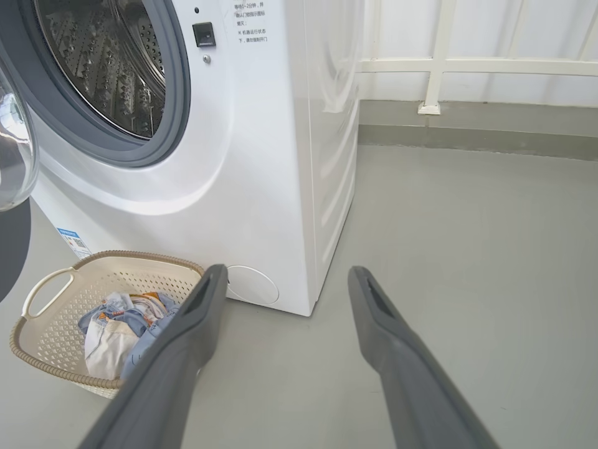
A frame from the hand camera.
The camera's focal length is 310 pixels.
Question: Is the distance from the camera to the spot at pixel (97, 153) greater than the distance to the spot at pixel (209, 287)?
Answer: Yes.

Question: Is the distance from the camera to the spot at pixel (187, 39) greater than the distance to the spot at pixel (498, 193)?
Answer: No.

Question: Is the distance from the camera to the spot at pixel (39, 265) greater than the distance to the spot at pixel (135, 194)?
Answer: Yes.

